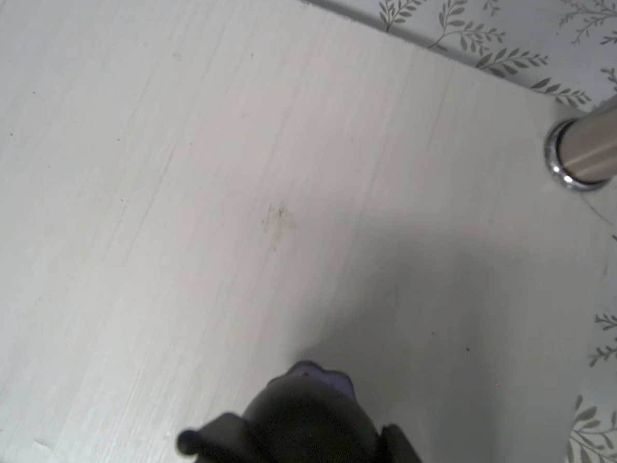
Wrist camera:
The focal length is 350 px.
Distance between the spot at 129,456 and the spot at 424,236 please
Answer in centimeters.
13.2 cm.
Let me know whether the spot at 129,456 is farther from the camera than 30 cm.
No.
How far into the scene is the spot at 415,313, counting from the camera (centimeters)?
13.4 cm.
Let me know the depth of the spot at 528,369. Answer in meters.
0.132 m.
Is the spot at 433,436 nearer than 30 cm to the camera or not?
Yes.
